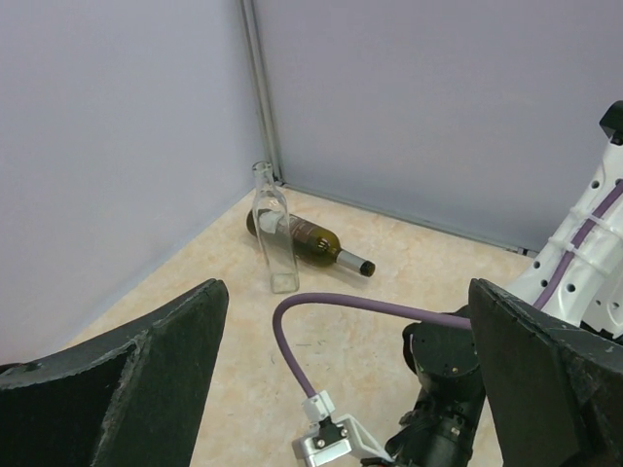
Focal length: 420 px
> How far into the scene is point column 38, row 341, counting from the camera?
28.6 inches
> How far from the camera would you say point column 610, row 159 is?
13.1 inches
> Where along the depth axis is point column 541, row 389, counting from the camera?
3.5 inches
